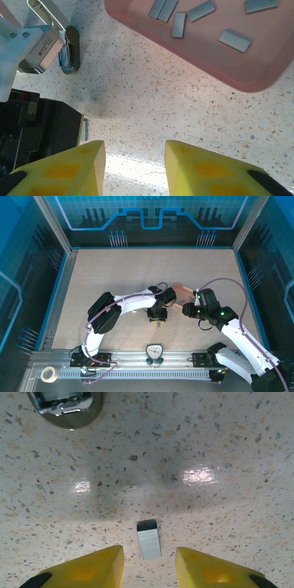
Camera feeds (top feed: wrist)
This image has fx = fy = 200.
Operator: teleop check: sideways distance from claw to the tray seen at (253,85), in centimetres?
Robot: 11.2 centimetres right
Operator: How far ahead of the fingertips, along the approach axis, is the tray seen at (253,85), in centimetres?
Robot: 9.5 centimetres
